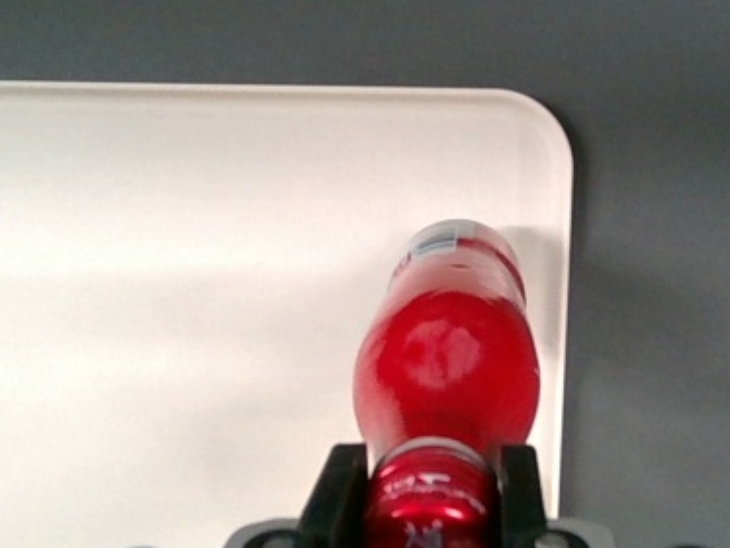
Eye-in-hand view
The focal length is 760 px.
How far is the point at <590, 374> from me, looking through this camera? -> 335 millimetres
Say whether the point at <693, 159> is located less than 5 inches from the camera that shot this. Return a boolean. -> False
